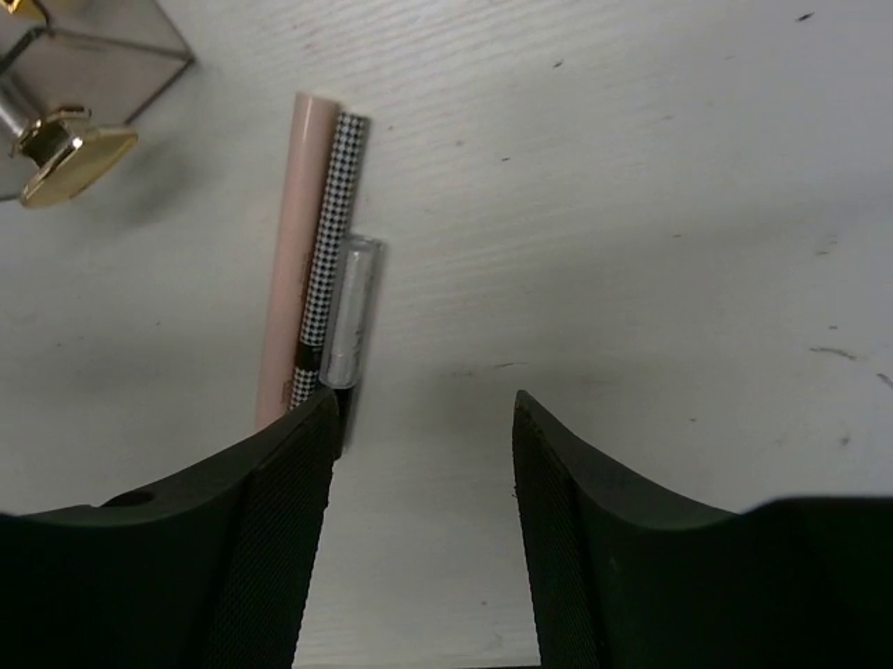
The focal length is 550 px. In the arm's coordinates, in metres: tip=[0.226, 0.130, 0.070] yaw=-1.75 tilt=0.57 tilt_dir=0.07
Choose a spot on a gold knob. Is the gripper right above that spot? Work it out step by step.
Gold knob: pixel (73, 152)
Spot straight below the gripper: (455, 336)
Error right in the image ≈ -0.104 m
Error up in the image ≈ 0.064 m
Image right, in the arm's axes = (cos(yaw), sin(yaw)) = (cos(-1.75), sin(-1.75)) = (-0.178, -0.984)
Image up, in the arm's axes = (-sin(yaw), cos(yaw)) = (0.984, -0.178)
Move = error right * image right + error up * image up = -0.104 * (-0.178, -0.984) + 0.064 * (0.984, -0.178) = (0.081, 0.091) m
New position = tip + move = (0.226, 0.130) + (0.081, 0.091) = (0.307, 0.221) m
Distance to move = sqrt(0.081^2 + 0.091^2) = 0.122 m
Lined up (within 0.02 m)? 0.122 >= 0.02, so no
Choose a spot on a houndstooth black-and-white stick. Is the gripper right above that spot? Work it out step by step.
Houndstooth black-and-white stick: pixel (352, 131)
Spot straight below the gripper: (455, 336)
Error right in the image ≈ -0.033 m
Error up in the image ≈ 0.071 m
Image right, in the arm's axes = (cos(yaw), sin(yaw)) = (cos(-1.75), sin(-1.75)) = (-0.178, -0.984)
Image up, in the arm's axes = (-sin(yaw), cos(yaw)) = (0.984, -0.178)
Move = error right * image right + error up * image up = -0.033 * (-0.178, -0.984) + 0.071 * (0.984, -0.178) = (0.076, 0.020) m
New position = tip + move = (0.226, 0.130) + (0.076, 0.020) = (0.302, 0.150) m
Distance to move = sqrt(0.076^2 + 0.020^2) = 0.079 m
Lined up (within 0.02 m)? 0.079 >= 0.02, so no
